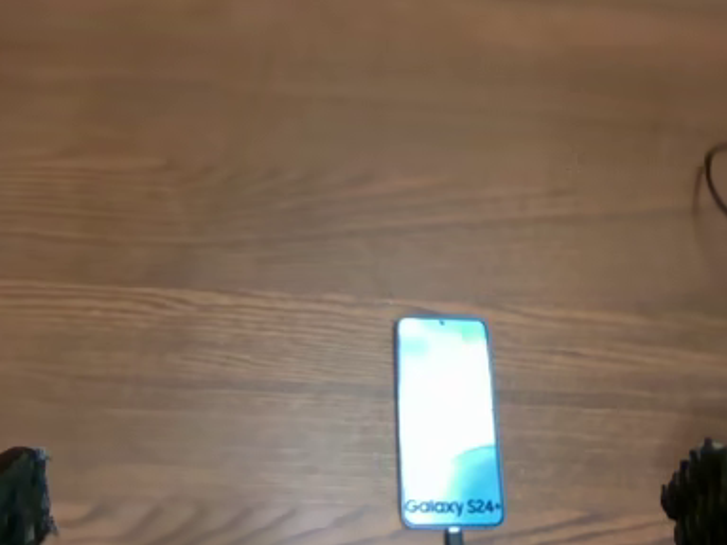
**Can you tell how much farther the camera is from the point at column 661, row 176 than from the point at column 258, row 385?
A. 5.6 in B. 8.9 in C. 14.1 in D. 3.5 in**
A

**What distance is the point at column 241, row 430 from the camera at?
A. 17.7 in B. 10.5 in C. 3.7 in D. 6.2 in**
A

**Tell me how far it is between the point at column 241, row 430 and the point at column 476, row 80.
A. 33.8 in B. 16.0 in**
B

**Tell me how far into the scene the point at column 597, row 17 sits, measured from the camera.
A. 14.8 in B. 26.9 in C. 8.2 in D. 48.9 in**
B

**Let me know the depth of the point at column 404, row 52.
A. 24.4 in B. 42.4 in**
A

